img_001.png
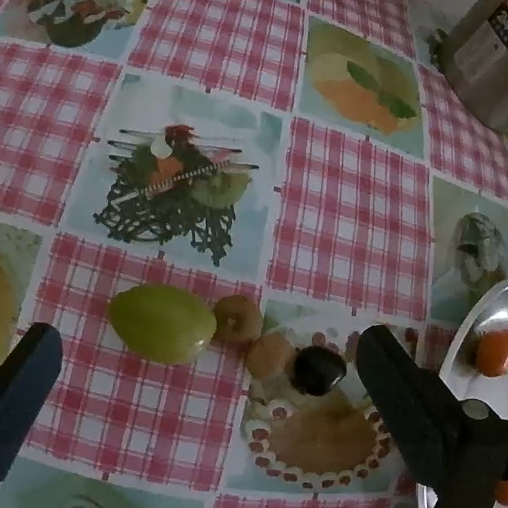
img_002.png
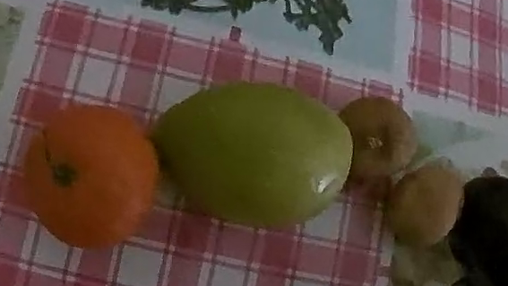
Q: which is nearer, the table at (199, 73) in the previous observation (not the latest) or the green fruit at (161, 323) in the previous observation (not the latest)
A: the green fruit
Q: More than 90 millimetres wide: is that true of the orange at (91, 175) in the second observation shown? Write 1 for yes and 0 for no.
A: 0
